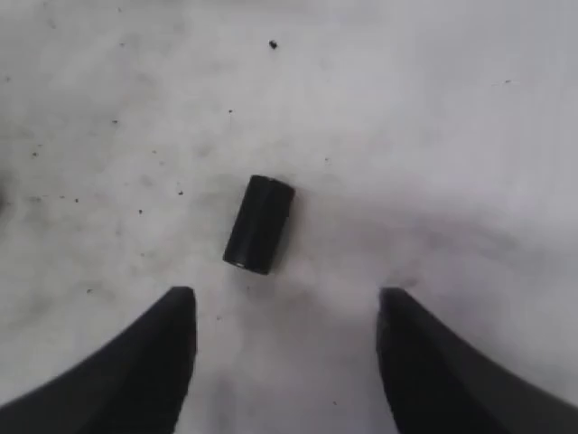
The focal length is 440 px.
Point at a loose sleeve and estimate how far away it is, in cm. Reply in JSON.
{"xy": [258, 224], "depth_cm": 16.2}
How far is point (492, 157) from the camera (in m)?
0.186
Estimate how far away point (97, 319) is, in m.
0.169
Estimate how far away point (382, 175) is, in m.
0.183
